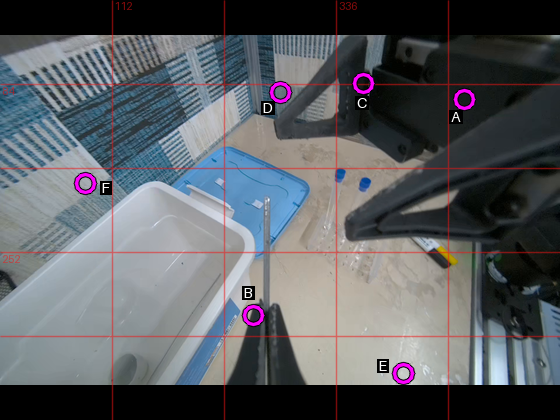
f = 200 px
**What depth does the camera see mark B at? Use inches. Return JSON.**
{"answer_in": 3.2}

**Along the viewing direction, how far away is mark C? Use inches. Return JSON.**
{"answer_in": 5.7}

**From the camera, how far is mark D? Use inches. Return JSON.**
{"answer_in": 28.9}

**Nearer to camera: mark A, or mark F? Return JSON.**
{"answer": "mark A"}

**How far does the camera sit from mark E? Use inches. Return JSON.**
{"answer_in": 11.7}

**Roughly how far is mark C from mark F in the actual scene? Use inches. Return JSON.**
{"answer_in": 22.0}

